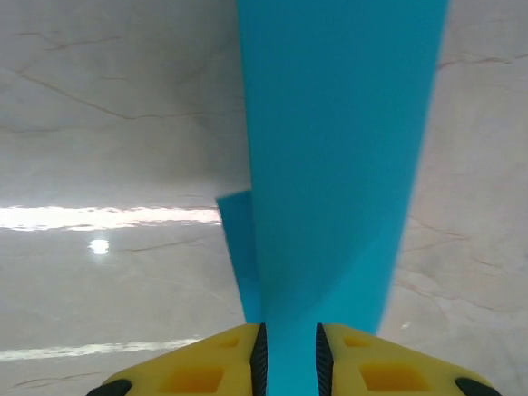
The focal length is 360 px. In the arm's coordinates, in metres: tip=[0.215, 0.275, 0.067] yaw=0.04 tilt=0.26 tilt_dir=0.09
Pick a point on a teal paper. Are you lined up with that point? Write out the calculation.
Teal paper: pixel (339, 59)
Going straight down, the gripper lands at: (253, 234)
Gap right in the image: about 0.034 m
Gap up in the image: about 0.065 m
Image right, in the arm's axes = (cos(yaw), sin(yaw)) = (cos(0.04), sin(0.04)) = (0.999, 0.040)
Image up, in the arm's axes = (-sin(yaw), cos(yaw)) = (-0.040, 0.999)
Move = gap right * image right + gap up * image up = 0.034 * (0.999, 0.040) + 0.065 * (-0.040, 0.999) = (0.031, 0.066) m
Target = tip + move = (0.215, 0.275) + (0.031, 0.066) = (0.246, 0.341) m
Distance to move = sqrt(0.031^2 + 0.066^2) = 0.073 m
Lined up (within 0.02 m)? 0.073 >= 0.02, so no
